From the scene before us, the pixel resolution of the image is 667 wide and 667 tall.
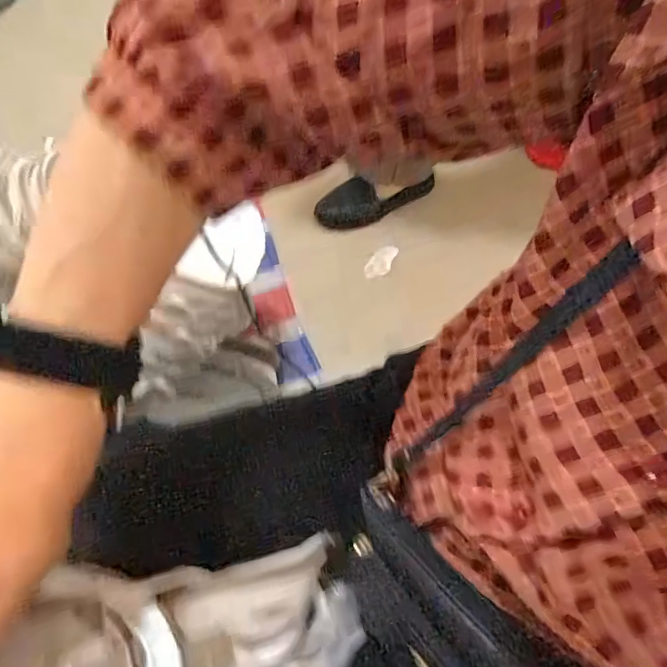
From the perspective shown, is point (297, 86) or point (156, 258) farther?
point (156, 258)

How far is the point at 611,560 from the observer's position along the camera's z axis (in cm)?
22.9

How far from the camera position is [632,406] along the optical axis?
0.233 metres

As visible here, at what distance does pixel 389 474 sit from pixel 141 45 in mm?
290

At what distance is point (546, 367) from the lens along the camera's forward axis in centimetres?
25.1

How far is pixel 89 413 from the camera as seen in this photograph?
0.205 meters

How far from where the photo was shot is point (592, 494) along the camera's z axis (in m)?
0.235

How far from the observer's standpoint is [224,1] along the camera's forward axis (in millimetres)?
186

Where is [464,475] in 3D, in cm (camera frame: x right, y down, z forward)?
(8.1, 8.8, 30.5)

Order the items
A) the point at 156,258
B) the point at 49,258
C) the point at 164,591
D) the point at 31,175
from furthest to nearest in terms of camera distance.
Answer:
the point at 31,175, the point at 164,591, the point at 156,258, the point at 49,258

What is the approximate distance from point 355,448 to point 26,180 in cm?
52.3

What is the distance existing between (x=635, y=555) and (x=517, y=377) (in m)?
0.095

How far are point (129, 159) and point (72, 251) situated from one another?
0.139ft

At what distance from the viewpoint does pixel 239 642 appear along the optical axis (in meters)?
0.317

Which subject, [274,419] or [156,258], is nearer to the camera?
[156,258]

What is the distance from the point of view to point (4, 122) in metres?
1.274

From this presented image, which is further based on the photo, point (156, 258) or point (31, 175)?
point (31, 175)

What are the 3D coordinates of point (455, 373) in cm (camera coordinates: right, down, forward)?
(8.5, 2.8, 34.5)

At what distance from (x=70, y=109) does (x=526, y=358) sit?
147.9cm

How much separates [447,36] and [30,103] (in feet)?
4.675

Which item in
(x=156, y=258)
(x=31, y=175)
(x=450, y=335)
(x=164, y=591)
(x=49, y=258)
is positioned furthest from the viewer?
(x=31, y=175)

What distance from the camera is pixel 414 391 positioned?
1.258ft

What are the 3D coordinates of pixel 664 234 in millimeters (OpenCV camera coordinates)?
(117, -35, 175)
